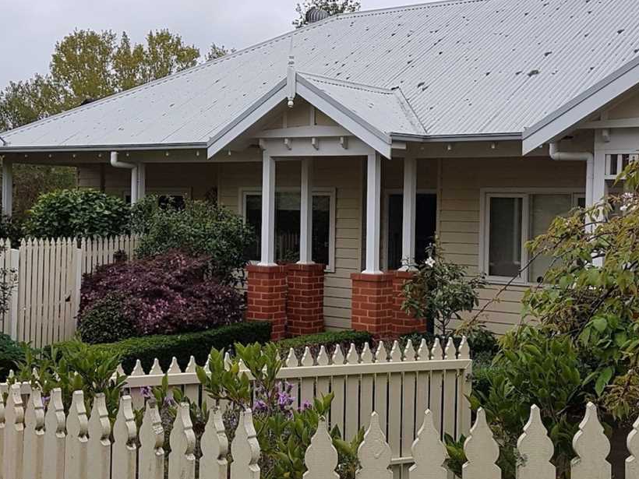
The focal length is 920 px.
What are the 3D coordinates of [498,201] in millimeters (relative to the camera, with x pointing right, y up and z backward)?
(2788, 595, -14301)

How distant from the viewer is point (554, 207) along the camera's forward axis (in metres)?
13.7

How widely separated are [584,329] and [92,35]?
4981 centimetres

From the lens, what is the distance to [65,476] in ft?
15.0

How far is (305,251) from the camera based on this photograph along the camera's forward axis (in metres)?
14.9

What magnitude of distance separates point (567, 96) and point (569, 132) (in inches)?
96.5

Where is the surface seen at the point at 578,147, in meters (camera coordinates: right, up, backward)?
(3.30, 1.17, -11.68)

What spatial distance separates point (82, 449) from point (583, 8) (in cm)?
1418

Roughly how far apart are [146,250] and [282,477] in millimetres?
11227

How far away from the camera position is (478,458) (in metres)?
3.69

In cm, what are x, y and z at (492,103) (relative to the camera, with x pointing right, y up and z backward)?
(263, 206, -1393)

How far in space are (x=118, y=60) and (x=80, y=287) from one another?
39.6 meters

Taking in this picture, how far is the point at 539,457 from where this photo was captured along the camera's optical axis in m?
3.57

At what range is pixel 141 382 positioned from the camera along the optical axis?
6152 millimetres

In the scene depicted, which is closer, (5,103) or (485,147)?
(485,147)

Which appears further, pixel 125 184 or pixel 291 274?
pixel 125 184

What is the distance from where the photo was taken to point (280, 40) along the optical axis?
70.3 ft

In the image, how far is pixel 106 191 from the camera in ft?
66.8

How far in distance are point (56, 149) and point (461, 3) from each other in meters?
8.78

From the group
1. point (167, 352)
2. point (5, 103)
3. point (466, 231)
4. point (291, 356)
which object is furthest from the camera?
point (5, 103)

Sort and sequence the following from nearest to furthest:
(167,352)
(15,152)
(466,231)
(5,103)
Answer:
(167,352), (466,231), (15,152), (5,103)

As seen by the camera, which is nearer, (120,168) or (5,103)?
(120,168)

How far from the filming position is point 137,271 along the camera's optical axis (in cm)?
1397
